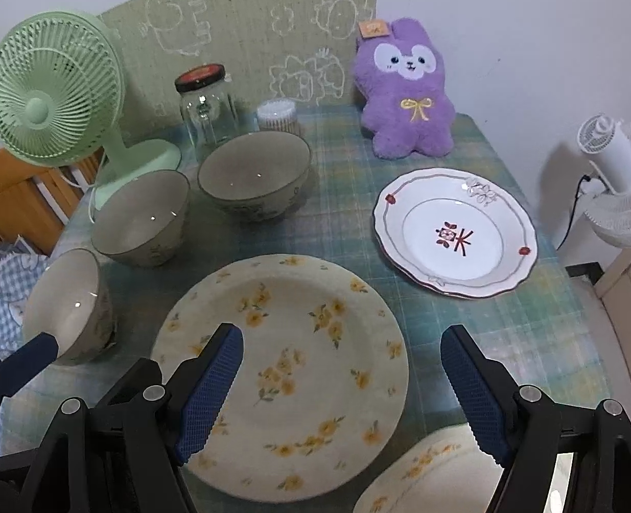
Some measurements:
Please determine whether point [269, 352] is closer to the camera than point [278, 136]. yep
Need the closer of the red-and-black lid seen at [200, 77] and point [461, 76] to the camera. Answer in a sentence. The red-and-black lid seen at [200, 77] is nearer.
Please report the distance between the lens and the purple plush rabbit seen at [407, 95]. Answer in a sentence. The depth is 360 mm.
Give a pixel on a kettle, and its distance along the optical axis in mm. I don't see the kettle anywhere in the frame.
